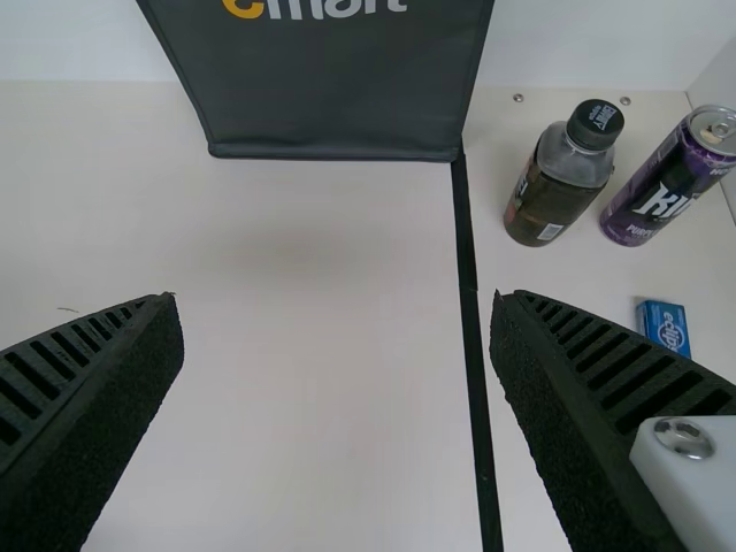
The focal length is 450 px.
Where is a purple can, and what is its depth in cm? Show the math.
Location: (673, 177)
Edge pixels: (653, 153), (693, 200)
Size in the image = √((693 − 653)² + (200 − 153)²) = 62 px
Real size ≈ 5.6 cm
Distance from the camera = focal length × real size / size in the image = 450 × 5.6 / 62 = 40.6 cm
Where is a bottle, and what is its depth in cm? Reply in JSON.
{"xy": [564, 173], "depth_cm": 38.5}
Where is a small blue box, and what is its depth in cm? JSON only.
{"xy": [664, 328], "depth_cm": 43.6}
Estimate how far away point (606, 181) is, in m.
0.388
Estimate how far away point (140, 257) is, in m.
0.486
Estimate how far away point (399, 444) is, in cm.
41.0
